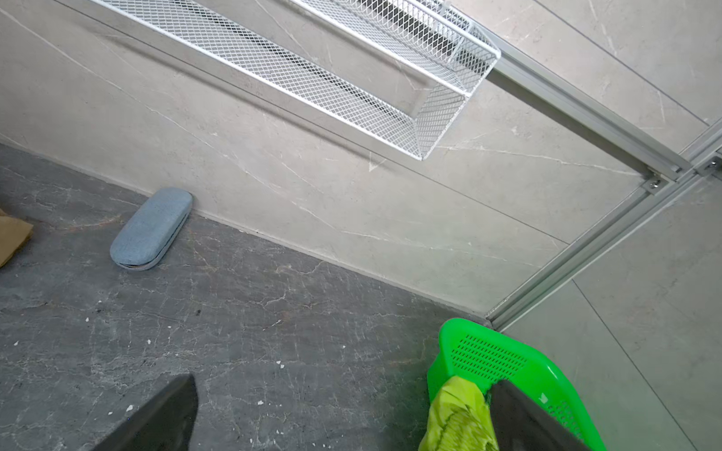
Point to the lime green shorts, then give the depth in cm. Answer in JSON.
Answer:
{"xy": [457, 435], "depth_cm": 33.4}

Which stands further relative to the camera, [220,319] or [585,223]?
[585,223]

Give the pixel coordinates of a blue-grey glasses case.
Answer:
(151, 228)

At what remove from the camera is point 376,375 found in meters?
0.477

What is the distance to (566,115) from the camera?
0.470 metres

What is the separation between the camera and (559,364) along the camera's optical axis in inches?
23.95

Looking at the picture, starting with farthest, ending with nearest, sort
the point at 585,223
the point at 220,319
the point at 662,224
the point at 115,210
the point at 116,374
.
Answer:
the point at 585,223, the point at 662,224, the point at 115,210, the point at 220,319, the point at 116,374

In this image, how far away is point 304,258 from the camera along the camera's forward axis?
0.569 meters

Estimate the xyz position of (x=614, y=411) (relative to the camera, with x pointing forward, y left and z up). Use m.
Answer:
(0.513, -0.406, -0.280)

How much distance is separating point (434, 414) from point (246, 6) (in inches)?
20.67

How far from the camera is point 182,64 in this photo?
15.93 inches

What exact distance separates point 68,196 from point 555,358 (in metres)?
0.890

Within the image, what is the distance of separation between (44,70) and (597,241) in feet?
3.098

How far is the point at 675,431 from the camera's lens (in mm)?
449

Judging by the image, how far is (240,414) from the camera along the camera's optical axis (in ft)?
1.157

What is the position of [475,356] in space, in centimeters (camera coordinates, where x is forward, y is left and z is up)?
(53.9, -19.7, -21.4)

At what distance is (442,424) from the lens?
0.353 meters

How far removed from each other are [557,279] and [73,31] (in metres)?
0.902

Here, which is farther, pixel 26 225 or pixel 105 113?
pixel 105 113
